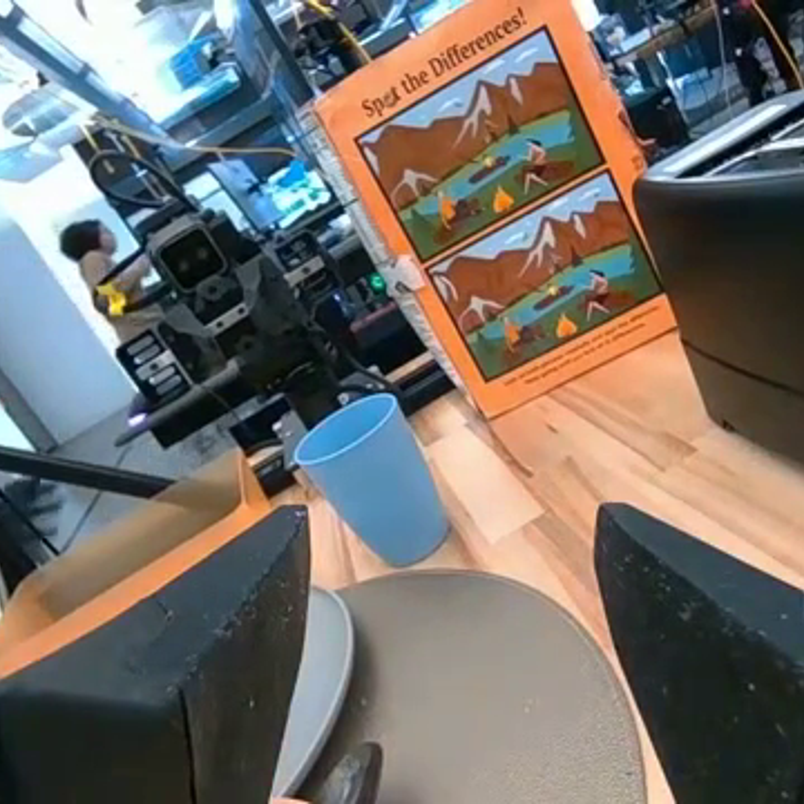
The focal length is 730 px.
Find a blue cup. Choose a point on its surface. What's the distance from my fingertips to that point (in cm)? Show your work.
Where the fingertips would meet: at (462, 530), depth ≈ 10.9 cm
Blue cup: at (360, 454), depth ≈ 45.0 cm
Forward = object depth - fingertip depth = 45.0 - 10.9 = 34.1 cm
Right of the fingertips ≈ -3.0 cm
Down from the fingertips ≈ 1.1 cm
Distance = √(forward² + right² + down²) = √(34.1² + (-3.0)² + 1.1²) = 34.2 cm
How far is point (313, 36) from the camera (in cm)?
134.6
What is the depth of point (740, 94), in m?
4.502
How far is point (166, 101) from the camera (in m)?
5.021
